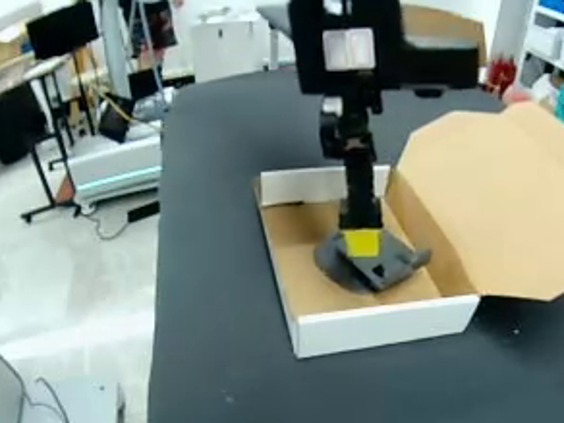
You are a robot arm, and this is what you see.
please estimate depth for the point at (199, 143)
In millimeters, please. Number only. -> 590
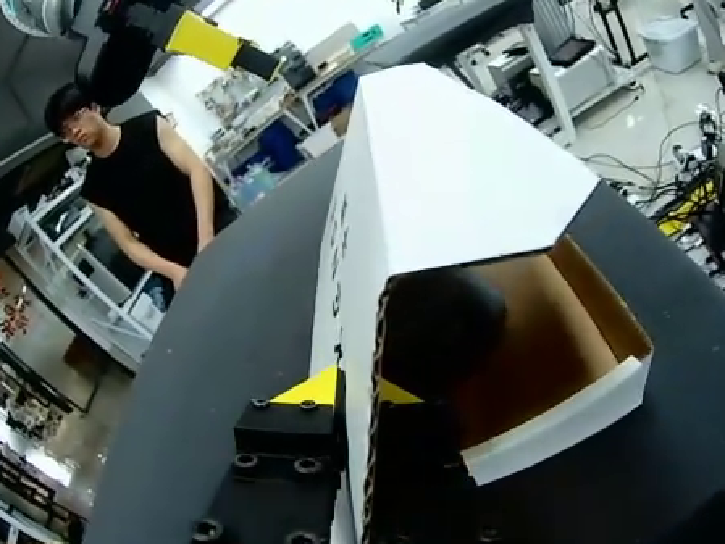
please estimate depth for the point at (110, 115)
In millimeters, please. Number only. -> 3695
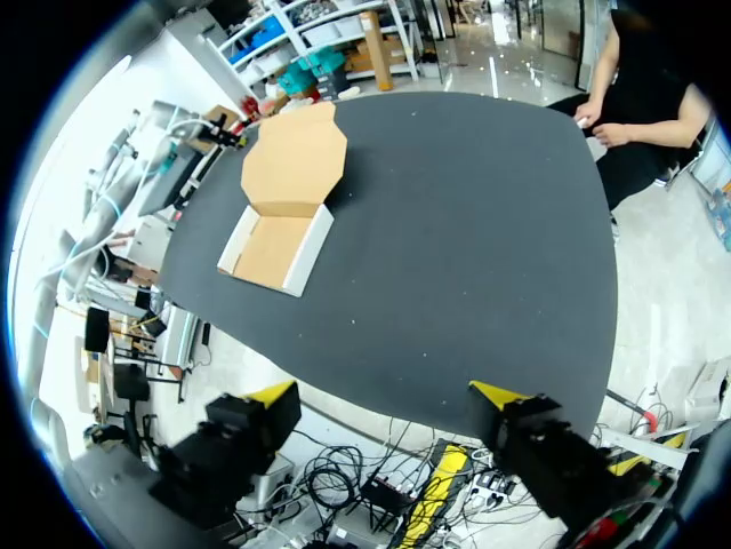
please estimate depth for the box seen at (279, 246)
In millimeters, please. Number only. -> 394
